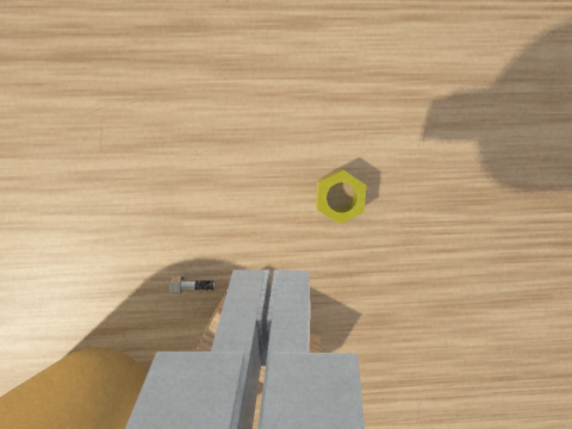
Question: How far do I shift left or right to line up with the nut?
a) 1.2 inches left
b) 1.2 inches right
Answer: b) 1.2 inches right

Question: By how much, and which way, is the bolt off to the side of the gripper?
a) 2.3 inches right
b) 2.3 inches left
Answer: b) 2.3 inches left

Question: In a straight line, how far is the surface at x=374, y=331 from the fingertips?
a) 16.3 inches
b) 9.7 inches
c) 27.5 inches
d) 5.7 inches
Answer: d) 5.7 inches

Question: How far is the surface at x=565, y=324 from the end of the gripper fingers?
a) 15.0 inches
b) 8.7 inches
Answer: b) 8.7 inches

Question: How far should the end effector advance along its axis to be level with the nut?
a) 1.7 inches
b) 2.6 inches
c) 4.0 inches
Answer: c) 4.0 inches

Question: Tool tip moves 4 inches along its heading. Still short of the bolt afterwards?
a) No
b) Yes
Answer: a) No

